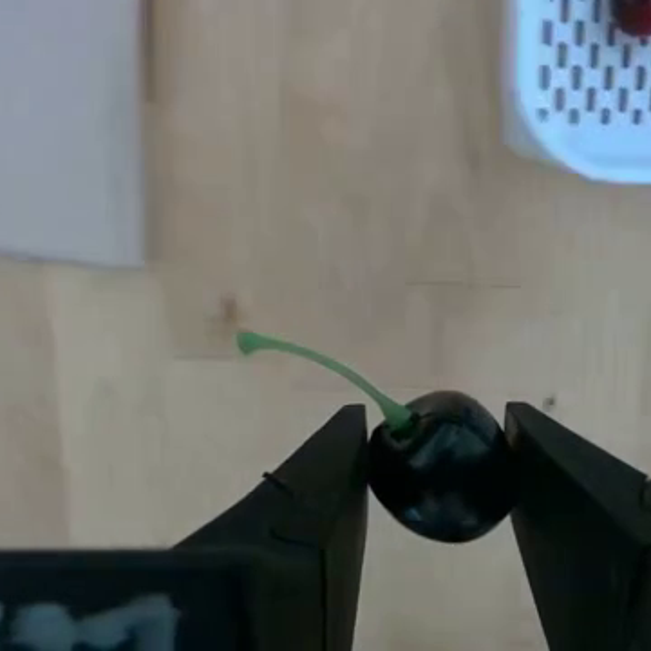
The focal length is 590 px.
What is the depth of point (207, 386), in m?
0.23
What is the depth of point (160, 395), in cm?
23.5
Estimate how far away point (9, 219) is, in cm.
21.9
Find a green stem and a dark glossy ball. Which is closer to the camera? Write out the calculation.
Green stem: at (254, 342), depth ~ 22.6 cm
Dark glossy ball: at (442, 481), depth ~ 8.9 cm
Depths: 8.9 < 22.6
Closer to the camera: dark glossy ball
